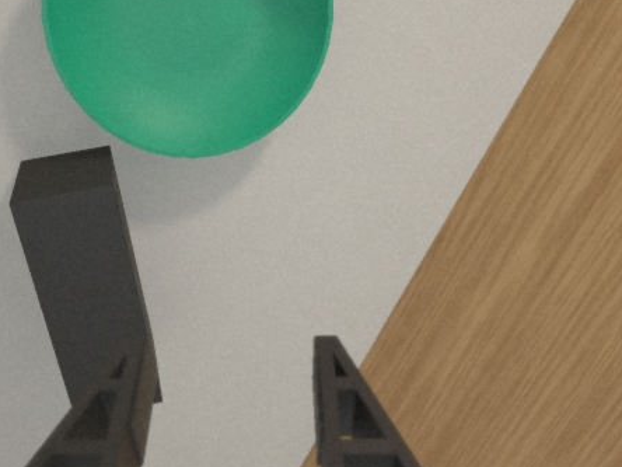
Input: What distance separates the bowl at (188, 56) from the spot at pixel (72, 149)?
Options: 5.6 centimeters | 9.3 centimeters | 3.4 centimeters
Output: 9.3 centimeters
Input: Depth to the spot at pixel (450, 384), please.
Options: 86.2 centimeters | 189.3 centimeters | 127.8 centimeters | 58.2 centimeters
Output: 86.2 centimeters
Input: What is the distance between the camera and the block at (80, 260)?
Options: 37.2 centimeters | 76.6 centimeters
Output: 37.2 centimeters
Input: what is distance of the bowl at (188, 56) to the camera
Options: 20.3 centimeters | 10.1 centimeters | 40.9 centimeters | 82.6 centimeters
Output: 40.9 centimeters
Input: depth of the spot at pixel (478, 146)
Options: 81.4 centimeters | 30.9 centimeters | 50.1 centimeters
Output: 50.1 centimeters
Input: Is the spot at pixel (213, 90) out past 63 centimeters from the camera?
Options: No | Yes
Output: No
